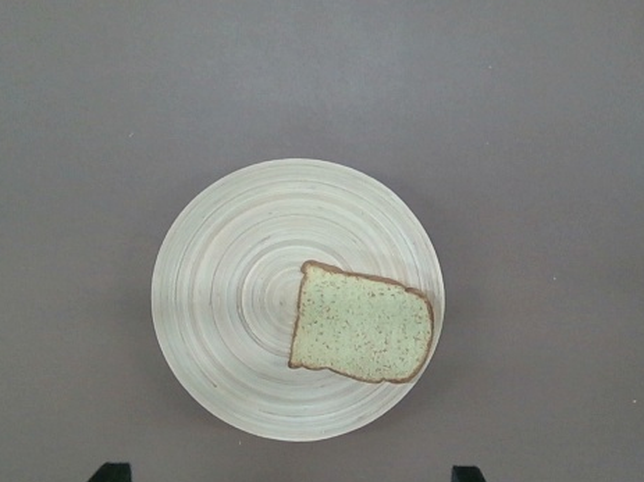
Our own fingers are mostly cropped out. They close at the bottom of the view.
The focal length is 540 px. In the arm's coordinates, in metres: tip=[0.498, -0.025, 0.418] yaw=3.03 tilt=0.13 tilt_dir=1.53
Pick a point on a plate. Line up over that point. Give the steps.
Plate: at (232, 253)
Where the gripper would land: (314, 246)
Error right in the picture ≈ -0.085 m
Error up in the picture ≈ -0.005 m
Picture right, in the arm's axes = (cos(yaw), sin(yaw)) = (cos(3.03), sin(3.03)) = (-0.994, 0.111)
Picture up, in the arm's axes = (-sin(yaw), cos(yaw)) = (-0.111, -0.994)
Move = error right · picture right + error up · picture up = -0.085 · (-0.994, 0.111) + (-0.005) · (-0.111, -0.994) = (0.085, -0.004) m
Target = tip + move = (0.498, -0.025) + (0.085, -0.004) = (0.583, -0.029) m
Distance to move = √(0.085² + (-0.004)²) = 0.085 m
Lined up already (within 0.02 m)? 0.085 ≥ 0.02, so no
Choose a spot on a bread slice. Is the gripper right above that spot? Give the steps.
Bread slice: at (362, 328)
Where the gripper would land: (314, 246)
Error right in the picture ≈ 0.047 m
Error up in the picture ≈ -0.080 m
Picture right, in the arm's axes = (cos(yaw), sin(yaw)) = (cos(3.03), sin(3.03)) = (-0.994, 0.111)
Picture up, in the arm's axes = (-sin(yaw), cos(yaw)) = (-0.111, -0.994)
Move = error right · picture right + error up · picture up = 0.047 · (-0.994, 0.111) + (-0.080) · (-0.111, -0.994) = (-0.038, 0.085) m
Target = tip + move = (0.498, -0.025) + (-0.038, 0.085) = (0.460, 0.060) m
Distance to move = √((-0.038)² + 0.085²) = 0.093 m
Lined up (within 0.02 m)? 0.093 ≥ 0.02, so no
